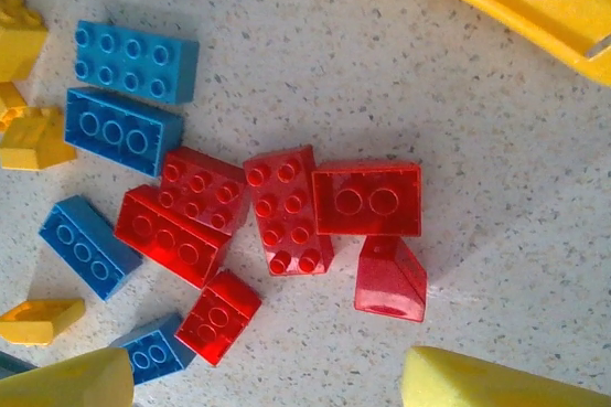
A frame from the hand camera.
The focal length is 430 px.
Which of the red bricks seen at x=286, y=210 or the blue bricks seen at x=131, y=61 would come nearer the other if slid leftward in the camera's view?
The red bricks
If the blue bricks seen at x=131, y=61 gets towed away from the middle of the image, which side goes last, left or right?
Right
